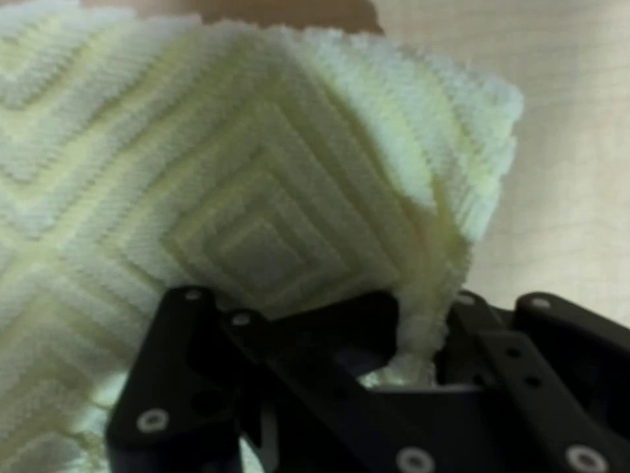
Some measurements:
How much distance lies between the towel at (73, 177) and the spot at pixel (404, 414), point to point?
101 mm
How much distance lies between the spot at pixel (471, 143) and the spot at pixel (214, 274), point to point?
78 mm
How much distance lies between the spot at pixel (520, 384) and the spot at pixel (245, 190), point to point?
80 mm
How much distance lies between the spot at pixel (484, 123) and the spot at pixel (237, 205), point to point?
69 mm
